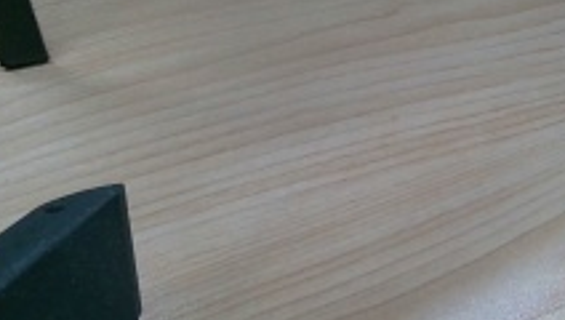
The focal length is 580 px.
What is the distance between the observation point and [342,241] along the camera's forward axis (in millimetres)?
177

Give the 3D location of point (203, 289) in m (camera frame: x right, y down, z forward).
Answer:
(-0.021, 0.036, 0.166)

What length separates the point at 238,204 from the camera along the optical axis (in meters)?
0.19

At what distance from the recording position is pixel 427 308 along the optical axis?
0.16 metres

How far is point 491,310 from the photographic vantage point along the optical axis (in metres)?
0.16

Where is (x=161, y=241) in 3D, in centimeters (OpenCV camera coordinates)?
(-3.5, 2.4, 17.8)

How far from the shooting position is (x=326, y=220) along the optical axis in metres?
0.18

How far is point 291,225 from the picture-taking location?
0.18 meters

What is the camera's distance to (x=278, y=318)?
0.16m

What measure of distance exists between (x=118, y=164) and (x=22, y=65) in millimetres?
77

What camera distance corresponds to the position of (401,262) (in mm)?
171

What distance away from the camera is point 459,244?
6.93 inches

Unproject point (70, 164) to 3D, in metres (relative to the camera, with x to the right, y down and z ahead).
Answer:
(-0.070, 0.001, 0.204)
